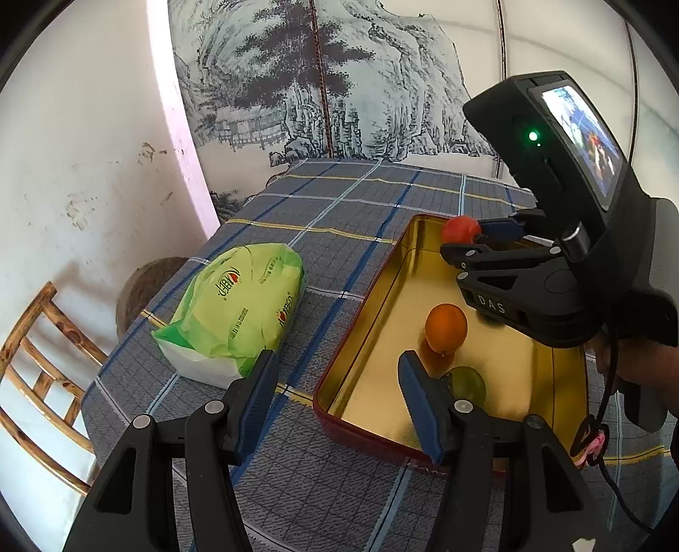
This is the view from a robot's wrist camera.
How far off is the spot at pixel (473, 116) from whoever took this picture? Round it. Reply in plain English. -> Depth: 7cm.
nearer the camera? the spot at pixel (442, 356) or the spot at pixel (127, 293)
Reply in plain English. -> The spot at pixel (442, 356).
Camera distance of the spot at pixel (189, 224)? Round it. Reply in plain English. -> I'd estimate 89cm.
Would you say the spot at pixel (438, 391) or the spot at pixel (278, 92) is farther from the camera? Reply in plain English. -> That's the spot at pixel (278, 92).
What is the distance between the camera and the spot at pixel (455, 138)? Round it. Reply in plain English. -> 58cm.
How far off is the spot at pixel (473, 116) from the spot at pixel (438, 391)? Round it. Reply in plain English. -> Close to 10cm.
